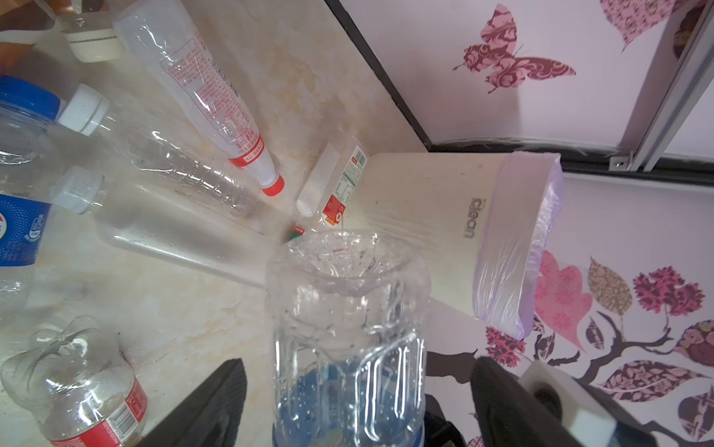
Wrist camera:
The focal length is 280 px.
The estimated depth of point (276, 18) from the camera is 33.7 centimetres.
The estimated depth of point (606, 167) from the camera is 56.4 centimetres.
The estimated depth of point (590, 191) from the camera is 59.5 centimetres.
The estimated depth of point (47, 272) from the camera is 23.1 centimetres.
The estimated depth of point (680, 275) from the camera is 49.4 centimetres.
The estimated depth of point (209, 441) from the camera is 8.0 centimetres.
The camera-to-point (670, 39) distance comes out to 34.0 centimetres.
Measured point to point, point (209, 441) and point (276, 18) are 39.5 centimetres apart.
